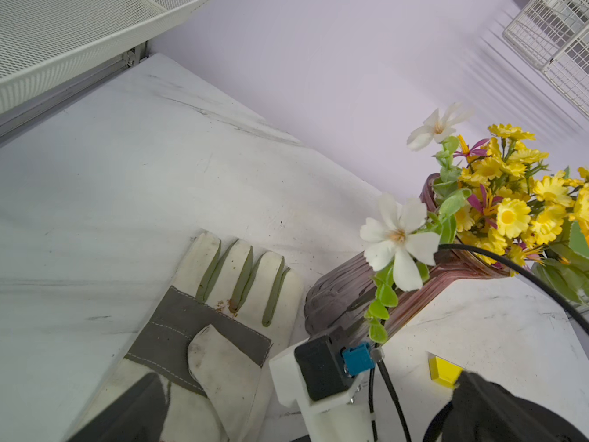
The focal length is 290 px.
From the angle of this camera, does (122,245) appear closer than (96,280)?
No

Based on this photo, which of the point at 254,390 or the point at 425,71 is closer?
the point at 254,390

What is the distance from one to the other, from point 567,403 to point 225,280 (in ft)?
2.201

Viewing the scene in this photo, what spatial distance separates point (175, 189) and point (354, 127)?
347mm

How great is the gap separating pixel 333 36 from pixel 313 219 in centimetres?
28.4

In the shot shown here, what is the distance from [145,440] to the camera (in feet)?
0.289

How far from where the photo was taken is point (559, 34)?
1.319 ft

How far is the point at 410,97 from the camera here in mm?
519

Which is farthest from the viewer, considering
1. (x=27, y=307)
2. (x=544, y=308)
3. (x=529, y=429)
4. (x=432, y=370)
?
(x=544, y=308)

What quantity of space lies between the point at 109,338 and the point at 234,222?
0.610ft

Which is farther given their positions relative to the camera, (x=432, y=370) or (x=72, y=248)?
(x=432, y=370)

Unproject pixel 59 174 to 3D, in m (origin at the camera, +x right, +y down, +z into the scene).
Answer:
(-0.250, -0.046, 0.336)

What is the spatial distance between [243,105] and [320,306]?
39.3 centimetres

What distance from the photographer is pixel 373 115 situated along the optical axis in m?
0.548

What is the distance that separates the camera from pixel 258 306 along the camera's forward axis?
34.7 cm

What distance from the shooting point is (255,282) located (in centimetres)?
36.5

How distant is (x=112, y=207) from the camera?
1.118 ft

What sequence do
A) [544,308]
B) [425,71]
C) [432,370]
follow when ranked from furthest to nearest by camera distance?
[544,308] → [425,71] → [432,370]

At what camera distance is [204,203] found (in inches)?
15.82

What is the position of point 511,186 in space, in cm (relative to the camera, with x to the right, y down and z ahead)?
(15.1, -2.3, 19.6)

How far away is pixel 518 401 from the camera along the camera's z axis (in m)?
0.139

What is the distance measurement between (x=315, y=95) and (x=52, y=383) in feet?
1.656

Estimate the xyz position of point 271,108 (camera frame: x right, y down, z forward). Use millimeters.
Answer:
(-43, -203, 576)
